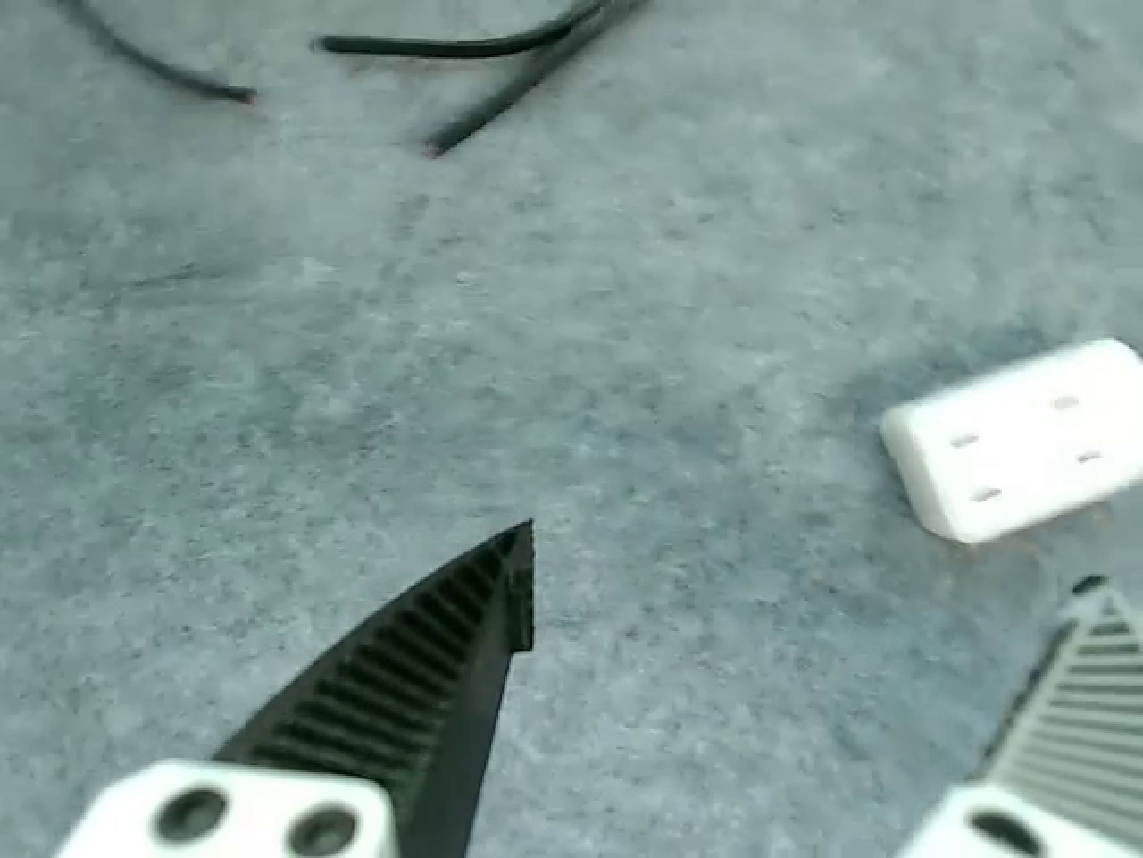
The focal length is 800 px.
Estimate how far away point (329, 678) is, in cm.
9.3
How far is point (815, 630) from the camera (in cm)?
19.0
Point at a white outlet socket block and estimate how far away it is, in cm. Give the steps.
Location: (1006, 451)
Edge pixels: (1002, 370), (1054, 515)
Apparent size = sqrt((1054 - 1002)^2 + (515 - 370)^2) = 154 px
Real size: about 3.1 cm
Distance from the camera = focal length * real size / apparent size = 800 * 3.1 / 154 = 16.1 cm
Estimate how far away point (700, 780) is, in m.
0.194
